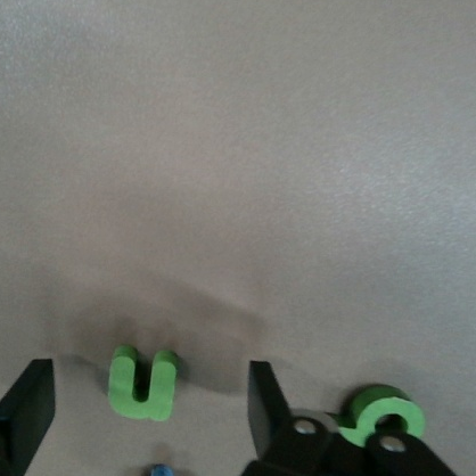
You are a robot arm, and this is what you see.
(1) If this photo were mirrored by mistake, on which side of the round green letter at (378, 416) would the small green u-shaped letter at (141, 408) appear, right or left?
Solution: Right
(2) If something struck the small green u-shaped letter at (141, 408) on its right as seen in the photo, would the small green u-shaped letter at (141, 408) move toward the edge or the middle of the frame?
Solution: The edge
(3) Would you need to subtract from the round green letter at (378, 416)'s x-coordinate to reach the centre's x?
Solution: Yes
